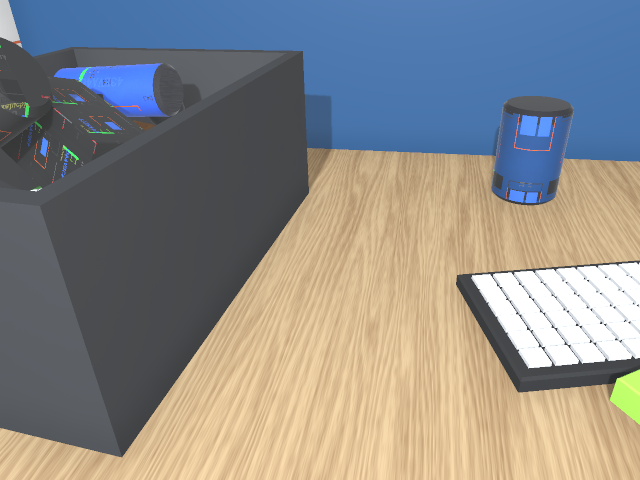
Can you estimate how far the point at (542, 110) is from the can at (133, 87)? Roughly is fine.
=> 43 centimetres
Would you say the can at (133, 87) lies more than 26 centimetres from where the camera is? Answer yes or no.
=> yes
Which is at a greater distance from the camera, the point at (578, 193) or the point at (629, 326)?
=> the point at (578, 193)
